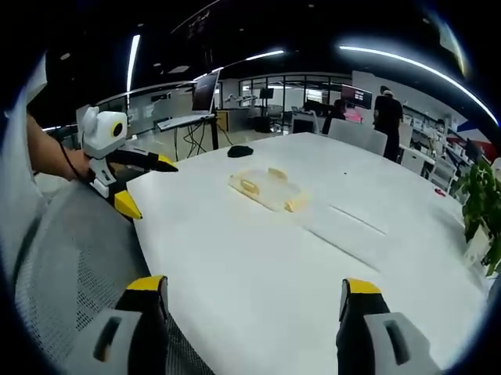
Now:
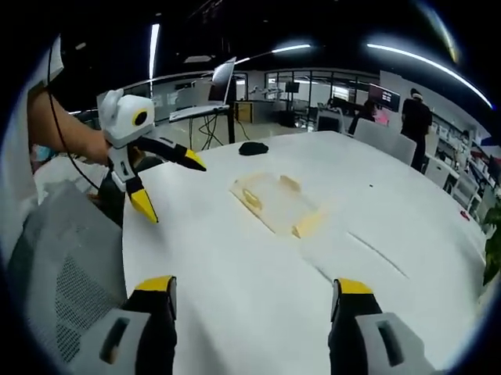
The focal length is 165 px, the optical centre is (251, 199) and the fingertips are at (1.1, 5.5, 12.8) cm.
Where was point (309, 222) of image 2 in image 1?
[297, 200]
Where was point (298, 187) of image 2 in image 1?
[285, 176]
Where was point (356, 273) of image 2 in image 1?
[344, 236]
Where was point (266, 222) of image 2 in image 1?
[263, 202]
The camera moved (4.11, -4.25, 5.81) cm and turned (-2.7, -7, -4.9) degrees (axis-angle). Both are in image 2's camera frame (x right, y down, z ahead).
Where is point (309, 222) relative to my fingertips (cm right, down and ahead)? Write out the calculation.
Match in image 1: (297, 200)
Lens distortion: small
Corrected for the turn = (297, 200) rotated by (2.7, 7, 4.9) degrees = (320, 197)
Disparity in y = 197 - 222 = -25 px
Pixels from centre = 197 - 199 = -2 px
Depth = (focal length * move down - pixels from centre * move ahead) / disparity = (165 * (-4.25) - (-2) * 5.81) / (-25) = (-701.25 - (-11.62)) / (-25) = -689.63 / (-25) = 27.6 cm
Right of the camera: about 10.1 cm
Down from the camera: about 4.0 cm
Offset = (right, down, depth) - fingertips = (10.1, 4.0, 27.6) - (1.1, 5.5, 12.8) = (9.0, -1.5, 14.8) cm
Would the fingertips close on that exact spot? no
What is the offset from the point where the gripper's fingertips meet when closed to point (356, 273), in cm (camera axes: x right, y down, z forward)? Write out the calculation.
Match in image 1: (344, 236)
Lens distortion: too large to triangulate
Depth by eye: about 18.9 cm
Right of the camera: about 15.4 cm
Down from the camera: about 10.8 cm
Offset = (right, down, depth) - fingertips = (15.4, 10.8, 18.9) - (1.1, 5.5, 12.8) = (14.3, 5.3, 6.1) cm
Would the fingertips close on that exact spot? no
